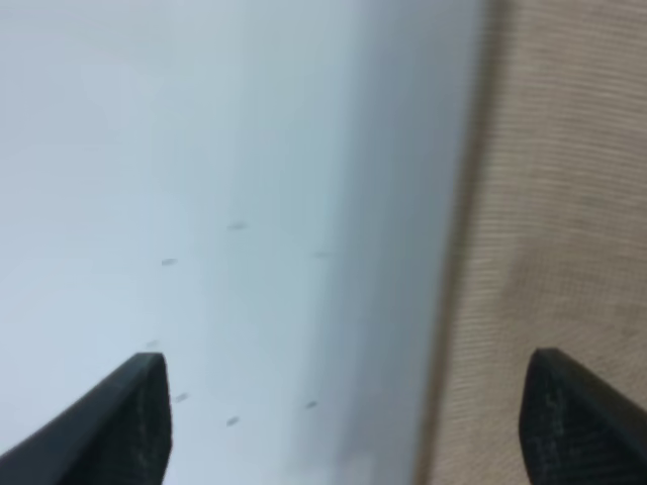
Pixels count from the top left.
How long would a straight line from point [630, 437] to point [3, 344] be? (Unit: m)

0.228 m

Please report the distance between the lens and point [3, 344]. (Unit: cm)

24.0 cm

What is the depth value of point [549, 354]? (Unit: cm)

11.7 cm

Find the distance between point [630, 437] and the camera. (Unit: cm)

8.8 cm

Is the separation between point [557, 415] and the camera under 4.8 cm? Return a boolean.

False

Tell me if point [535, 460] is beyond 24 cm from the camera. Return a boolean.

False

